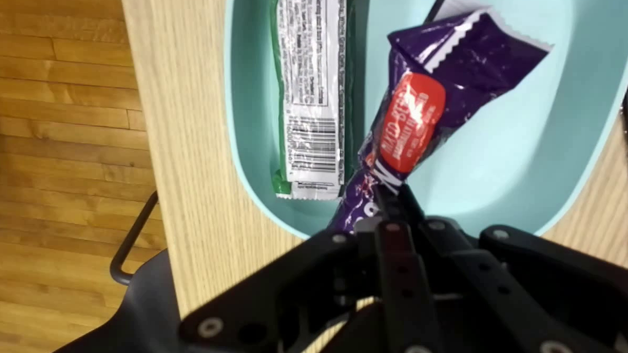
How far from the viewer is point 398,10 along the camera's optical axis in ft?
0.636

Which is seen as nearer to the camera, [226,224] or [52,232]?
[226,224]

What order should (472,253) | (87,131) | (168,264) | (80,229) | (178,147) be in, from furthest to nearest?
1. (80,229)
2. (87,131)
3. (168,264)
4. (178,147)
5. (472,253)

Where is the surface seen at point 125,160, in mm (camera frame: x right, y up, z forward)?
(-558, 47, 1155)

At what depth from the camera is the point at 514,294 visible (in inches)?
3.34

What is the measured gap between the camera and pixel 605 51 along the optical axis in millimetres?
172

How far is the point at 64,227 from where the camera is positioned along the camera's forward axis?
1304 mm

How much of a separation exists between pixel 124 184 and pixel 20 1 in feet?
1.774

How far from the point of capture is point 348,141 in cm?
20.2

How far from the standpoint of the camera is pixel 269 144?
23.4 centimetres

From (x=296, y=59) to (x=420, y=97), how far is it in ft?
0.239

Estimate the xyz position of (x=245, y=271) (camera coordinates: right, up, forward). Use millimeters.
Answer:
(-51, -71, 291)

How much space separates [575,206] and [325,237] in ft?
0.610

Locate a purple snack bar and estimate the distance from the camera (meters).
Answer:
(417, 115), 0.132 meters

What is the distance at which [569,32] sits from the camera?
0.606 ft

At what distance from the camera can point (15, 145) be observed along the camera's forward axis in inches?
47.03

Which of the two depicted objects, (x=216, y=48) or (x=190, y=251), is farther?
(x=190, y=251)

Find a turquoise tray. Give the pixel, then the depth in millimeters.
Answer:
(583, 157), 185 millimeters

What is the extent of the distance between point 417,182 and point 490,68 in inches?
4.83
